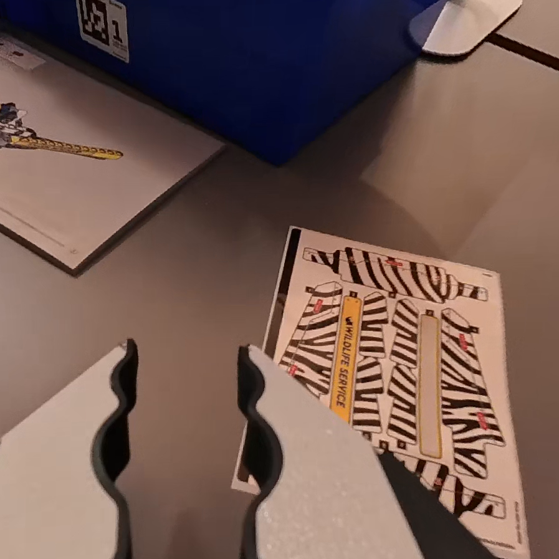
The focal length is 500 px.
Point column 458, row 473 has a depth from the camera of 19 cm.
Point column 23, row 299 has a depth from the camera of 21 cm.
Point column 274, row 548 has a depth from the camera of 7 cm.
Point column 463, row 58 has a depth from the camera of 44 cm.
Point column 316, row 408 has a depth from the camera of 10 cm.
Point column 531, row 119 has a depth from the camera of 40 cm.
